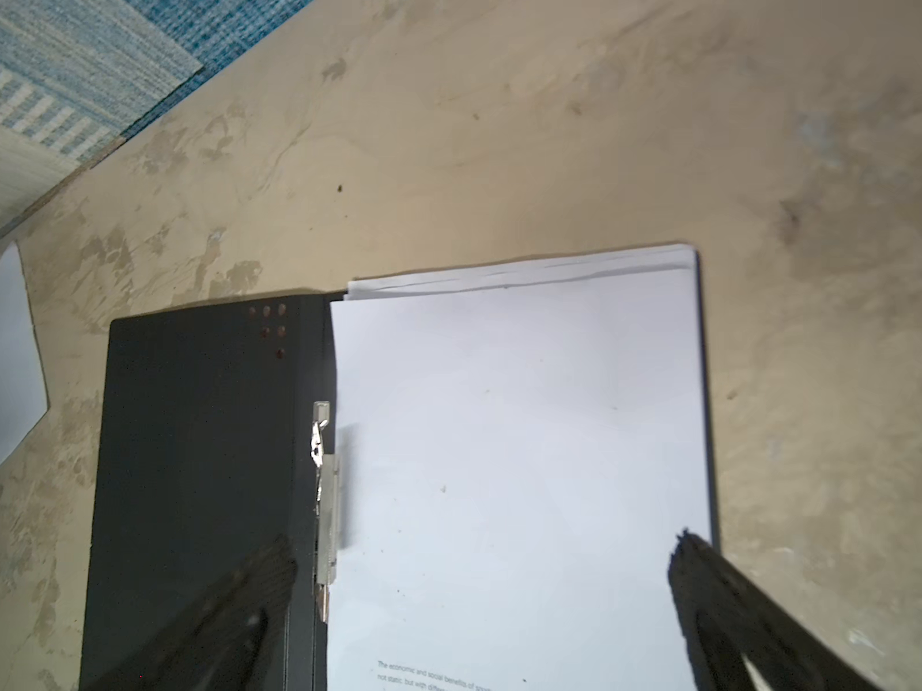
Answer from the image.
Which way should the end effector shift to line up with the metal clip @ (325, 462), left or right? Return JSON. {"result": "left"}
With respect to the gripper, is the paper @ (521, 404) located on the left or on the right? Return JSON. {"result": "right"}
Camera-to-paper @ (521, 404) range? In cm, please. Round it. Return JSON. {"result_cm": 22}
